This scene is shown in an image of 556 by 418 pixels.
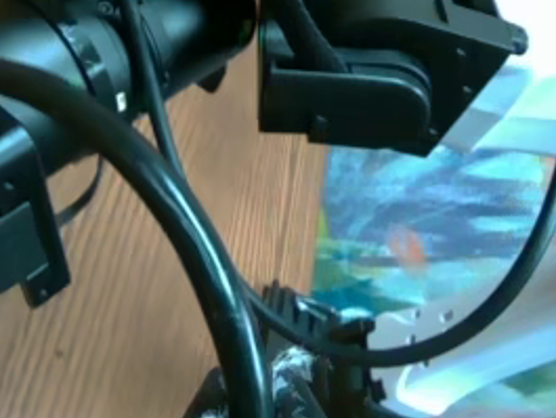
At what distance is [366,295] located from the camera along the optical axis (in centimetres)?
138.6

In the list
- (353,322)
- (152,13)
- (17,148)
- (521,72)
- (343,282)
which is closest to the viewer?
(17,148)

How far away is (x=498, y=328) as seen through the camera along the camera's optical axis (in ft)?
1.35

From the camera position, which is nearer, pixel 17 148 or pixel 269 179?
pixel 17 148

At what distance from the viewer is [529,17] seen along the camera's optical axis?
0.737 feet

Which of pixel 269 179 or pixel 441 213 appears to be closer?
pixel 269 179

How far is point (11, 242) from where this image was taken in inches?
6.56

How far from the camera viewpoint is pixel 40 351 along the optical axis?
50.6 centimetres

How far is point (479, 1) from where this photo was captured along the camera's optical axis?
0.728 feet

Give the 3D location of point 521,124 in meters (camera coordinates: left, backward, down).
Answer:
(-0.089, -0.251, -0.031)

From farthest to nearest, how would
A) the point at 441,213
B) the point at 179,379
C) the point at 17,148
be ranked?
the point at 441,213 > the point at 179,379 > the point at 17,148

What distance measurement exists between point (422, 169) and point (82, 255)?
27.39 inches

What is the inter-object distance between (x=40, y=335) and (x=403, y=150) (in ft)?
1.21

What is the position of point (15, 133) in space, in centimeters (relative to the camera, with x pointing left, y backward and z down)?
(5.9, -15.2, -1.7)

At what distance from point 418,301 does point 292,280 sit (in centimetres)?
70.9

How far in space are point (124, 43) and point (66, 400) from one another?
1.224ft

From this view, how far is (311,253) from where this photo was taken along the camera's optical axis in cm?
77.2

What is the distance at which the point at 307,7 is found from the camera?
0.21m

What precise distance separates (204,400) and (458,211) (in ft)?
3.75

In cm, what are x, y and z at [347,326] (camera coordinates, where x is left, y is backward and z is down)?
(-5.0, -50.1, 8.4)

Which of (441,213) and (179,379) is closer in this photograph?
(179,379)

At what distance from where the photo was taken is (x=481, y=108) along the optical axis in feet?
0.77

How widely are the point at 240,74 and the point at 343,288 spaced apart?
648 millimetres
